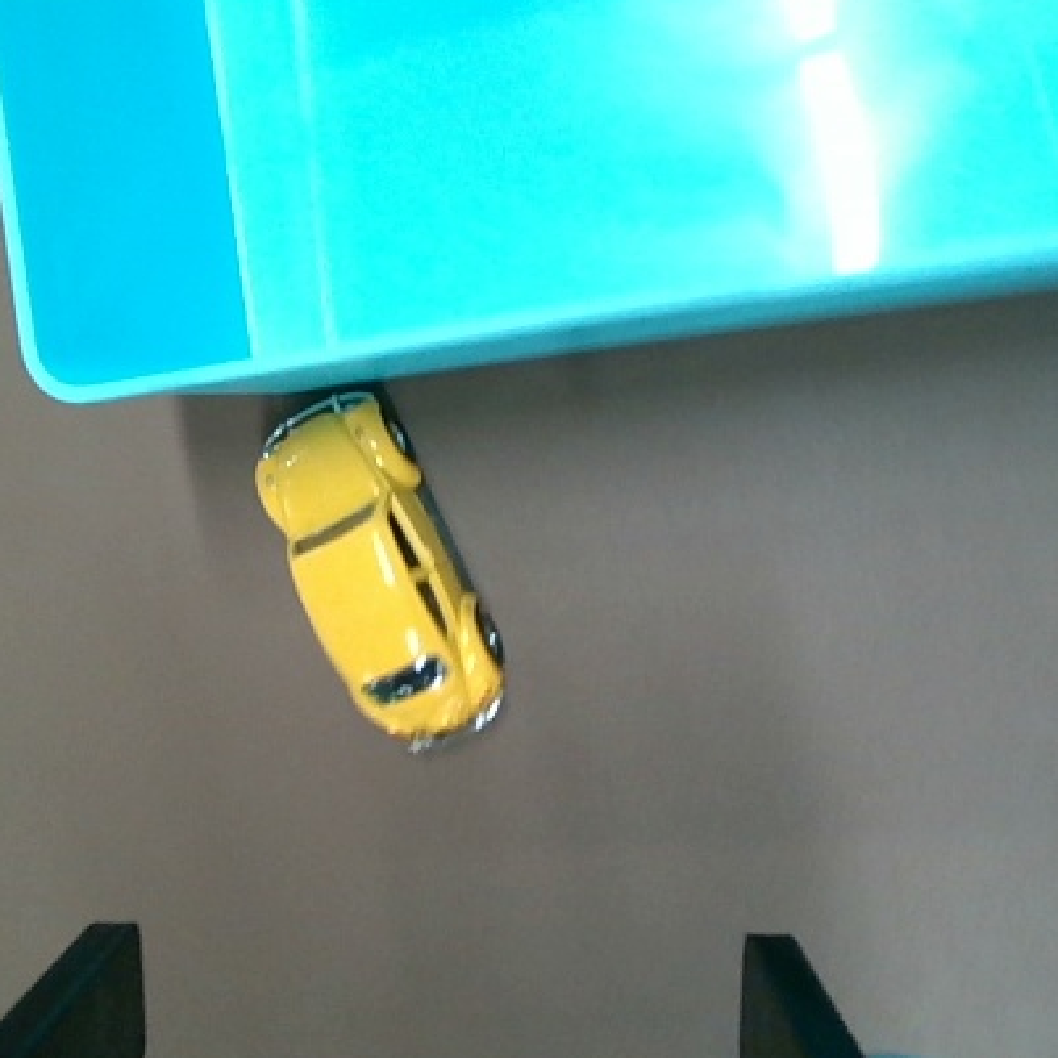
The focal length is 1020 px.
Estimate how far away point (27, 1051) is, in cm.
11.6
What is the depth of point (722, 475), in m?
0.309
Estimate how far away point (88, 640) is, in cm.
36.2
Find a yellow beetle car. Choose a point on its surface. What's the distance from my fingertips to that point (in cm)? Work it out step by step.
Where the fingertips would meet: at (444, 989), depth ≈ 16.4 cm
Yellow beetle car: at (409, 638), depth ≈ 30.2 cm
Forward = object depth - fingertip depth = 30.2 - 16.4 = 13.8 cm
Right of the fingertips ≈ -1.9 cm
Down from the fingertips ≈ -5.2 cm
Total distance = sqrt(forward^2 + right^2 + down^2) = sqrt(13.8^2 + (-1.9)^2 + (-5.2)^2) = 14.9 cm
